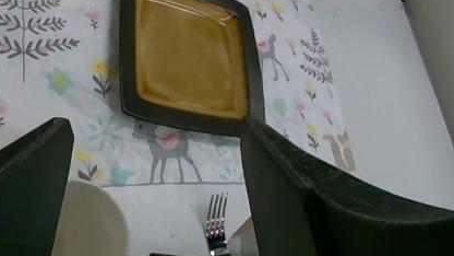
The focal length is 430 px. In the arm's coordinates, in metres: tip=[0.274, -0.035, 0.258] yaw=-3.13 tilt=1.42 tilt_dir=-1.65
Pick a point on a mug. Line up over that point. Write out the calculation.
Mug: pixel (75, 242)
Going straight down, the gripper lands at: (0, 229)
Offset right in the image ≈ 0.041 m
Offset up in the image ≈ -0.014 m
Image right, in the arm's axes = (cos(yaw), sin(yaw)) = (cos(-3.13), sin(-3.13)) = (-1.000, -0.012)
Image up, in the arm's axes = (-sin(yaw), cos(yaw)) = (0.012, -1.000)
Move = offset right · image right + offset up · image up = 0.041 · (-1.000, -0.012) + (-0.014) · (0.012, -1.000) = (-0.041, 0.014) m
Goal = tip + move = (0.274, -0.035) + (-0.041, 0.014) = (0.233, -0.021) m
Length of the move = √((-0.041)² + 0.014²) = 0.043 m
Lined up before moving (within 0.02 m)? 0.043 ≥ 0.02, so no
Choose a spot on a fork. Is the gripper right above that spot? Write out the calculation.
Fork: pixel (216, 209)
Going straight down, the gripper lands at: (0, 229)
Offset right in the image ≈ 0.216 m
Offset up in the image ≈ 0.038 m
Image right, in the arm's axes = (cos(yaw), sin(yaw)) = (cos(-3.13), sin(-3.13)) = (-1.000, -0.012)
Image up, in the arm's axes = (-sin(yaw), cos(yaw)) = (0.012, -1.000)
Move = offset right · image right + offset up · image up = 0.216 · (-1.000, -0.012) + 0.038 · (0.012, -1.000) = (-0.216, -0.041) m
Goal = tip + move = (0.274, -0.035) + (-0.216, -0.041) = (0.058, -0.076) m
Length of the move = √((-0.216)² + (-0.041)²) = 0.220 m
Lined up (within 0.02 m)? 0.220 ≥ 0.02, so no
